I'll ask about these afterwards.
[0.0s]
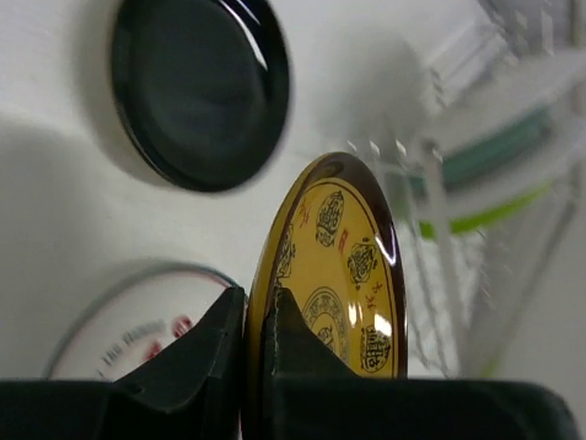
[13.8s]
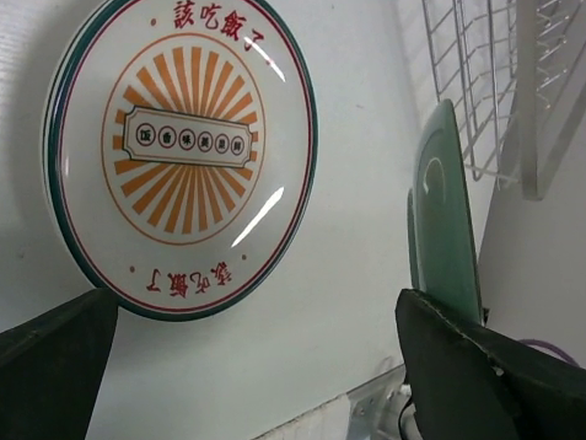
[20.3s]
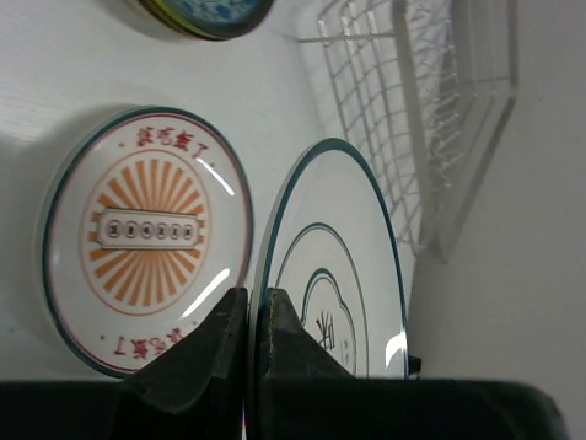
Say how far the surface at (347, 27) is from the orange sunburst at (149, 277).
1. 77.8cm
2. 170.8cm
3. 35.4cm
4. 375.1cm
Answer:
3
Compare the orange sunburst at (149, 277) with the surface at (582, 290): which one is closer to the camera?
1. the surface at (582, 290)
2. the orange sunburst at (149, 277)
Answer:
2
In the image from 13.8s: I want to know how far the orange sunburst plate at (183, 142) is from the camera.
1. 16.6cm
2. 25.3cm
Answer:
2
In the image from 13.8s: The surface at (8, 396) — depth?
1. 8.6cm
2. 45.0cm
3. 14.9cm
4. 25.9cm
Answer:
1
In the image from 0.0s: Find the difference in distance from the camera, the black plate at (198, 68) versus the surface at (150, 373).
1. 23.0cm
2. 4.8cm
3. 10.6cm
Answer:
1
